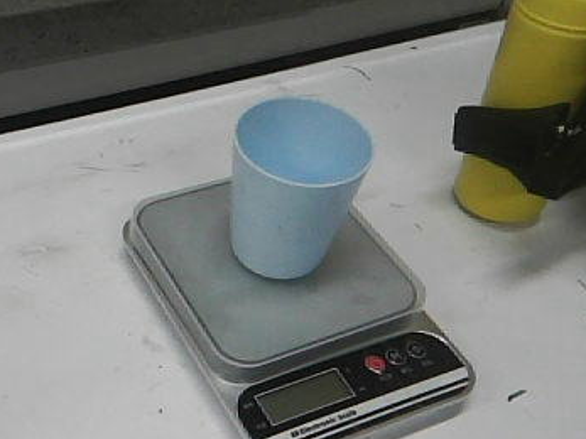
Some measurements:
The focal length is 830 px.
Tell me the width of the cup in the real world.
Just about 0.066 meters.
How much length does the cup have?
0.098 meters, roughly.
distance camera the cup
It's about 0.476 meters away.
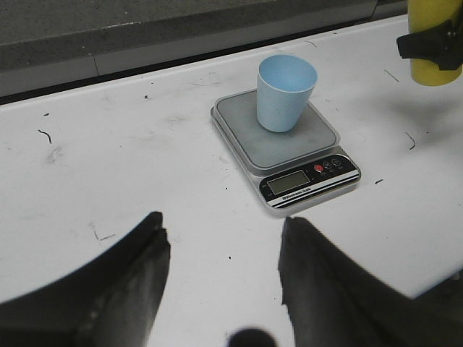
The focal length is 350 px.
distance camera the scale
It's about 0.471 meters away.
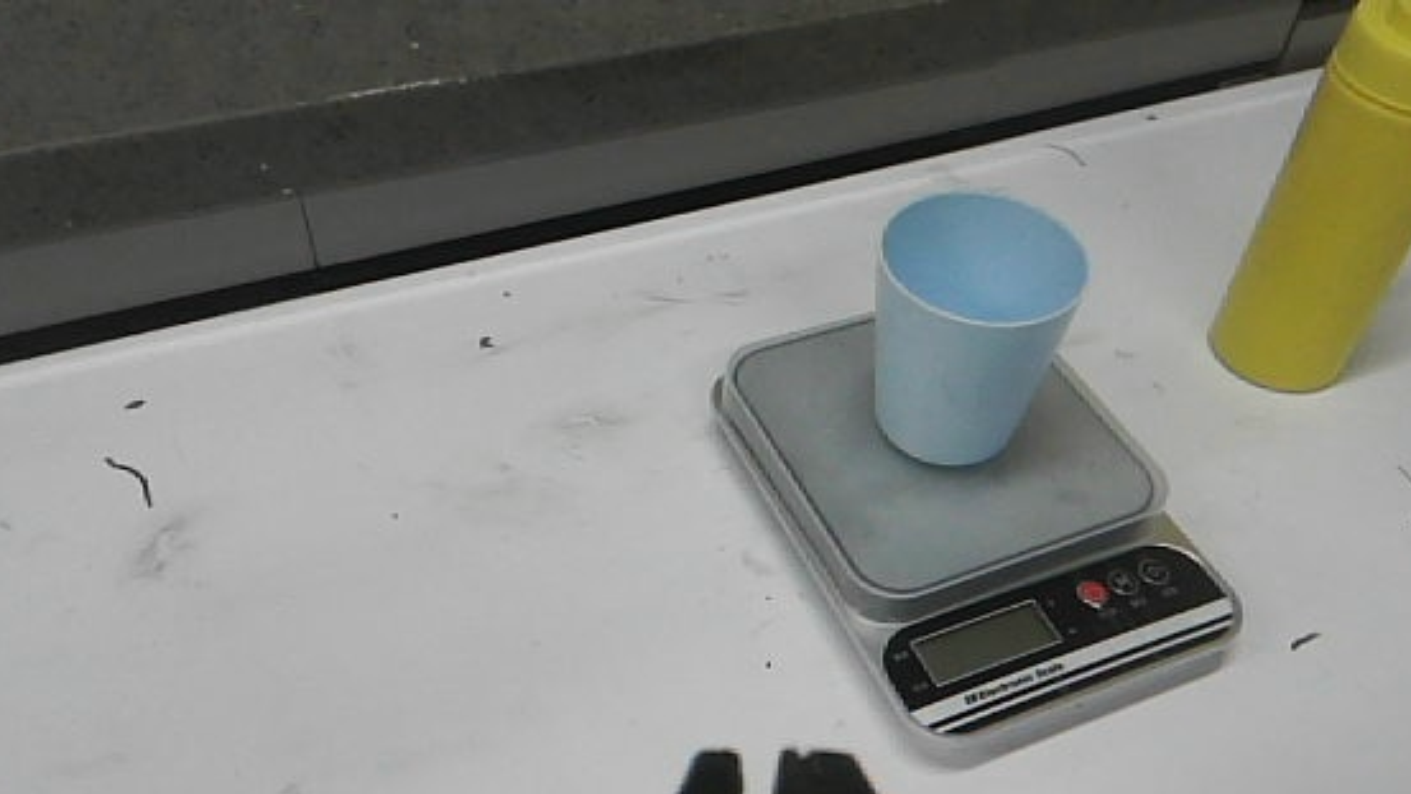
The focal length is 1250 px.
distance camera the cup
It's about 0.477 meters away.
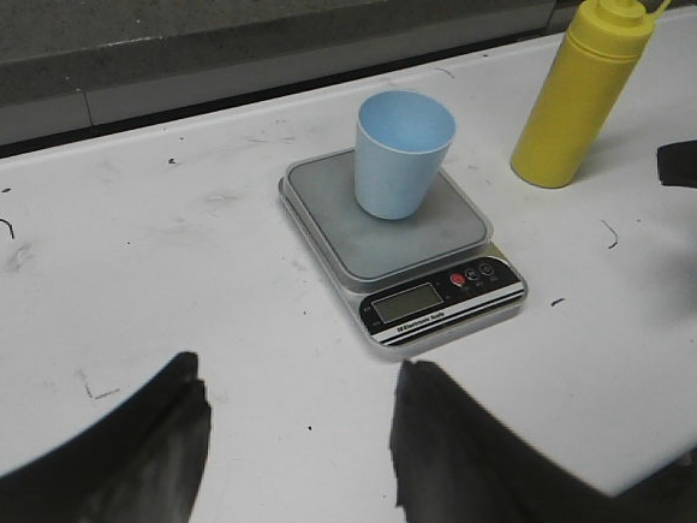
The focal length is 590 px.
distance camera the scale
It's about 0.472 meters away.
